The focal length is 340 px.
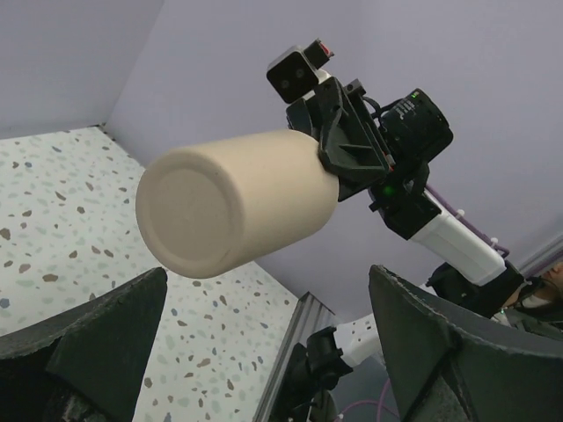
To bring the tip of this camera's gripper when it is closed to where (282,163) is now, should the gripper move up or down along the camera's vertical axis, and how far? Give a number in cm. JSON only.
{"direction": "up", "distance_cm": 5.1}

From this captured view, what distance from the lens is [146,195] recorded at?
0.156 m

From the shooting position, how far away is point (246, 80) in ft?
2.657

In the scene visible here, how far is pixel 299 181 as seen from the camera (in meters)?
0.189

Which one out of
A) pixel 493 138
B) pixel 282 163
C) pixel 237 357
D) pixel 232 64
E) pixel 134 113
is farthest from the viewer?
pixel 134 113

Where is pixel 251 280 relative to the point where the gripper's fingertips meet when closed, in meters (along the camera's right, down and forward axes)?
(-0.080, 0.141, 0.696)

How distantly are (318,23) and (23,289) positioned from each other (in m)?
0.722

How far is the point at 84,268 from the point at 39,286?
75 millimetres

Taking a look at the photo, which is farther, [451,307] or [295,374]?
[295,374]

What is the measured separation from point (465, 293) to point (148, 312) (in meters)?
0.528

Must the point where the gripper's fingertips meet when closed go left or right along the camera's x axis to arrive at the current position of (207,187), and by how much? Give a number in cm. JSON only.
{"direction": "left", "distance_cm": 2.5}

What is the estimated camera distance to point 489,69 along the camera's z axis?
0.663 meters

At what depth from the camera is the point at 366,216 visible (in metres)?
0.838

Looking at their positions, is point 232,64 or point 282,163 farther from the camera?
point 232,64

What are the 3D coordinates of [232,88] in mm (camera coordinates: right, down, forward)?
(-132, -303, 826)

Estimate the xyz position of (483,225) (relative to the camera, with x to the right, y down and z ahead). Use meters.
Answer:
(0.442, 0.026, 0.766)

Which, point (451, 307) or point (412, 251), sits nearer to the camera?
point (451, 307)

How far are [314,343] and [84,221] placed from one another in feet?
1.623

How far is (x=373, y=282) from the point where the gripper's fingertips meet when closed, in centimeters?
4.4

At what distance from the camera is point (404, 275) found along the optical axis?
86.1 centimetres

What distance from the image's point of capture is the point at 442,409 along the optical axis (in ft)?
0.267

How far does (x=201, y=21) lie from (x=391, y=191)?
0.661 meters

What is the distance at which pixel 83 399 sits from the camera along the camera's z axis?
8.5 cm

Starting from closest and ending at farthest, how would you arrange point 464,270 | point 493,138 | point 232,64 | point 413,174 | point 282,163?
1. point 282,163
2. point 413,174
3. point 464,270
4. point 493,138
5. point 232,64

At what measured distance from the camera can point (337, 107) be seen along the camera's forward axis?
0.285 m

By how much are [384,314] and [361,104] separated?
0.235 m

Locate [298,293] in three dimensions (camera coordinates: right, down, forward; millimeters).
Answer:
(32, 224, 967)
